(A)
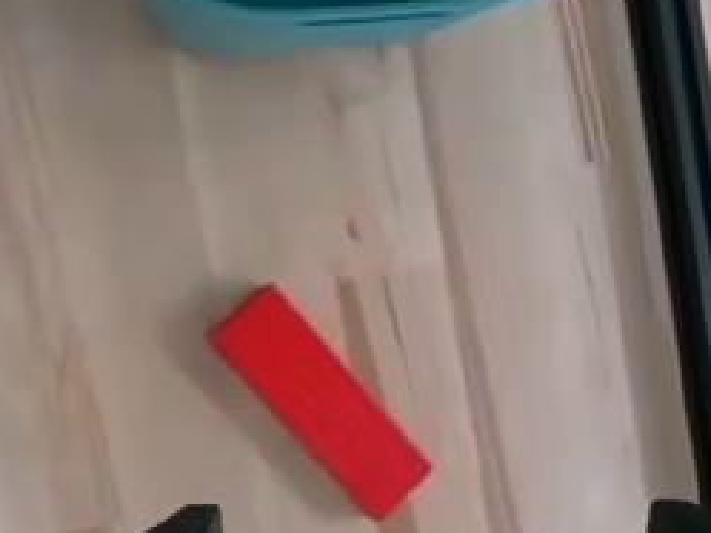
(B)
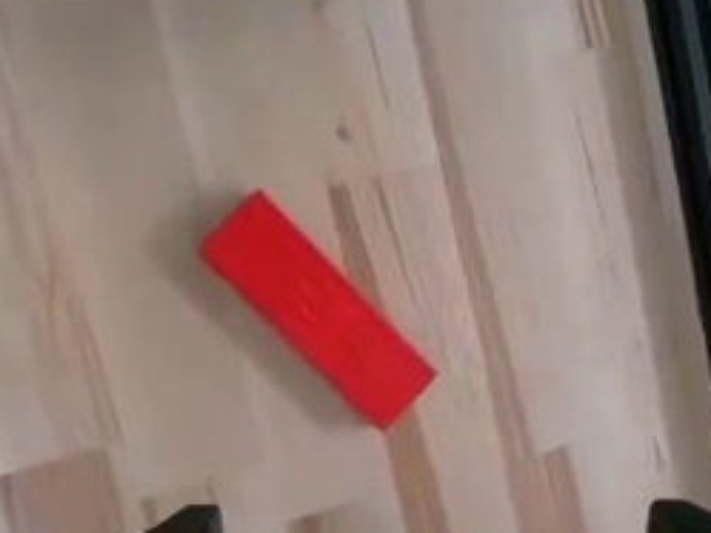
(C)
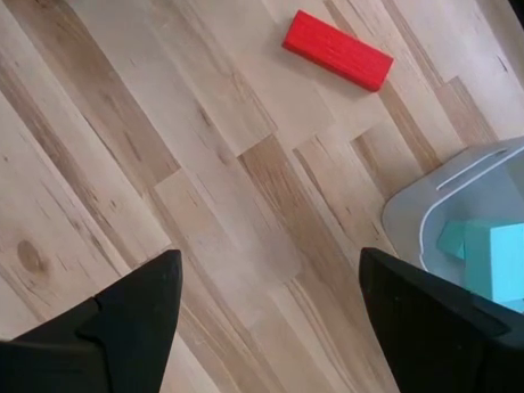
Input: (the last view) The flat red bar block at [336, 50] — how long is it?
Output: 90 mm
